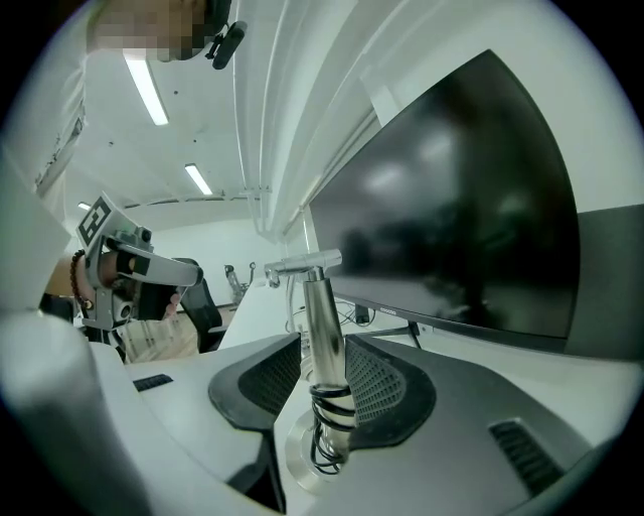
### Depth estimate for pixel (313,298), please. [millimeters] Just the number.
104

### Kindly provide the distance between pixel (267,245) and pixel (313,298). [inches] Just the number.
167.1

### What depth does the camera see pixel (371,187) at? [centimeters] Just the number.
27.8

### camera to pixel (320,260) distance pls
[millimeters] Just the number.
122

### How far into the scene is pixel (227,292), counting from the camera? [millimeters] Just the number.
3375

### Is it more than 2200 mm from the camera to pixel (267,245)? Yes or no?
yes

